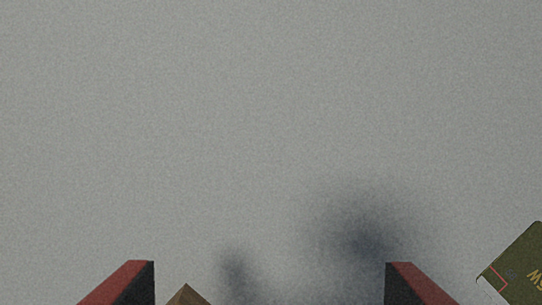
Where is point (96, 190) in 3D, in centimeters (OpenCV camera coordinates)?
(-9.8, 2.1, 18.6)

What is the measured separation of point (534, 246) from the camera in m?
0.202

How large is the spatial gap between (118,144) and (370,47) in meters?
0.152

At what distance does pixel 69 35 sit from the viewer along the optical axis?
179 mm

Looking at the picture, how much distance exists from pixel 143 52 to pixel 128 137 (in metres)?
0.048

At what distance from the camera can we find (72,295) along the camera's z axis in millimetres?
190

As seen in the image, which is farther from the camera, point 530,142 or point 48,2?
point 530,142

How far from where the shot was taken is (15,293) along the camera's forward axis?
18.9 centimetres

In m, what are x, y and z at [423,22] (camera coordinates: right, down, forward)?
(0.086, -0.074, 0.188)

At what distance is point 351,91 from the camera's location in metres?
0.189

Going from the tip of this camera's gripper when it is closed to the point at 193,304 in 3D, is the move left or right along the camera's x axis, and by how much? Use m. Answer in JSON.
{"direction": "left", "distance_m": 0.042}

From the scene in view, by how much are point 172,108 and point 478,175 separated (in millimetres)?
183

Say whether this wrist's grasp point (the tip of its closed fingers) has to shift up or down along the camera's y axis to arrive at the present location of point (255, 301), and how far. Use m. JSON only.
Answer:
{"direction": "down", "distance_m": 0.044}

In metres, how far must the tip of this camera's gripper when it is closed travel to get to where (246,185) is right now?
0.088

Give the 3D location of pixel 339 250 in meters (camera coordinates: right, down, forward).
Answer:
(0.040, 0.058, 0.196)

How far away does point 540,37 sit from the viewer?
19.2 centimetres

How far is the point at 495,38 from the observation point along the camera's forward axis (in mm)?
191

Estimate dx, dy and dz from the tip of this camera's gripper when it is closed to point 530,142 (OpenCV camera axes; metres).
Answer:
(0.155, -0.050, 0.090)

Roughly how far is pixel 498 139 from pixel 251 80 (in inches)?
5.87

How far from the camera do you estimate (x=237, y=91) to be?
186 millimetres

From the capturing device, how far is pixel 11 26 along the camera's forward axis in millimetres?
177

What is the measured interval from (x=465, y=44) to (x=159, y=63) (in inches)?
6.83

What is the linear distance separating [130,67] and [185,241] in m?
0.102
